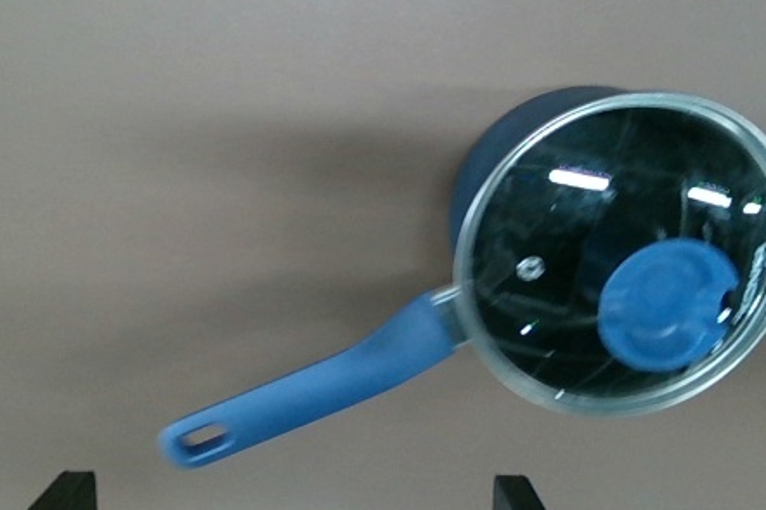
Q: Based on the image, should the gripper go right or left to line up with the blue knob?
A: Right.
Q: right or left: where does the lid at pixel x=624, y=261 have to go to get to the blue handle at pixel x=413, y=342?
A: Left.
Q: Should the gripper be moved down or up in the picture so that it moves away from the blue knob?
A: Down.
